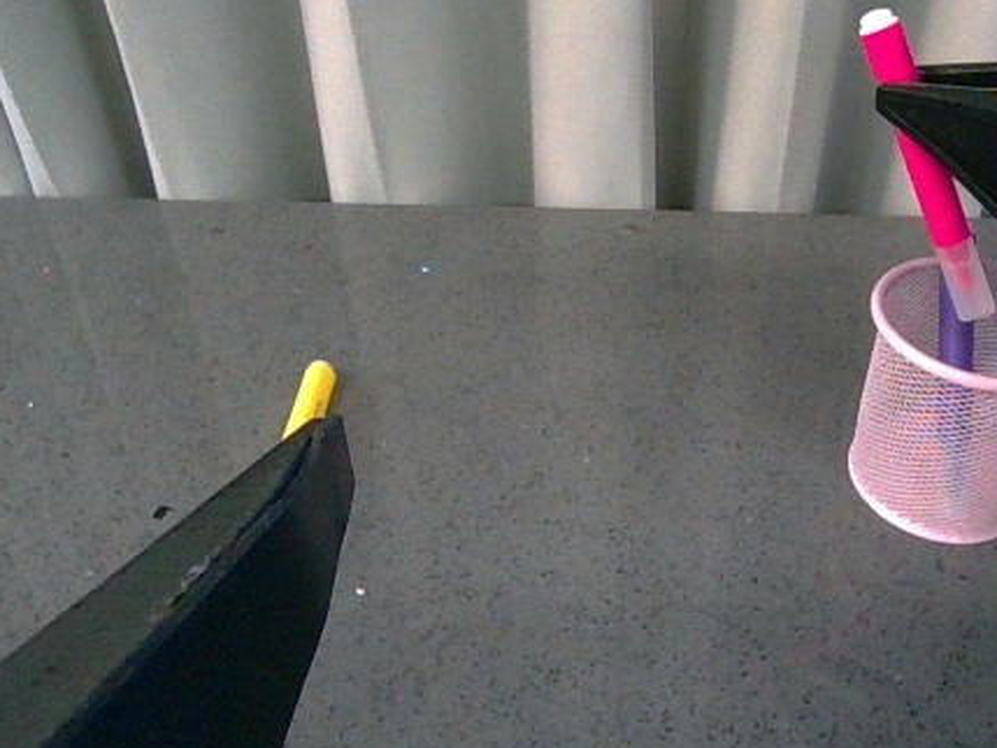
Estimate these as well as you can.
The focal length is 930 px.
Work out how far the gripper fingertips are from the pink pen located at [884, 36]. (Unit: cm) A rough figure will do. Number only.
24

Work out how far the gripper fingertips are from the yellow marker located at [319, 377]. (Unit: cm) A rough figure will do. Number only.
41

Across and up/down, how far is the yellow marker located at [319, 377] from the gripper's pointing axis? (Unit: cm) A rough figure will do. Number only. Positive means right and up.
[-17, -22]

